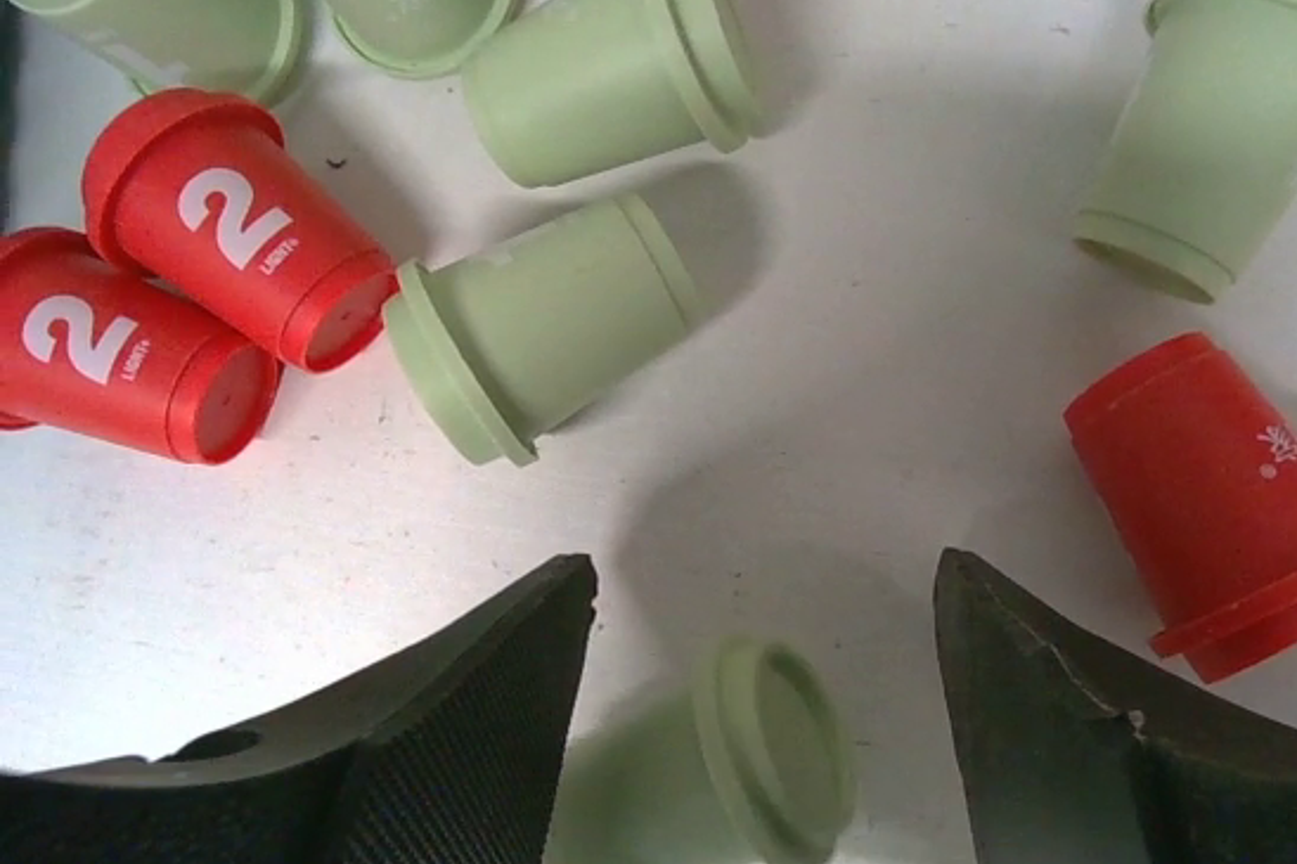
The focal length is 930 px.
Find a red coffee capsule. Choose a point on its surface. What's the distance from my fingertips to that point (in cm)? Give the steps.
Where the fingertips would meet: pixel (728, 582), depth ≈ 14.9 cm
Red coffee capsule: pixel (197, 197), depth ≈ 14.5 cm
Ahead = object depth - fingertip depth = 14.5 - 14.9 = -0.4 cm
Right of the fingertips ≈ -8.4 cm
Down from the fingertips ≈ -6.1 cm
Total distance = sqrt(ahead^2 + right^2 + down^2) = sqrt((-0.4)^2 + (-8.4)^2 + (-6.1)^2) = 10.4 cm
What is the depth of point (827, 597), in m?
0.157
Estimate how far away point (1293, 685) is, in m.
0.145
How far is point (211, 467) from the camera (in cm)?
17.5
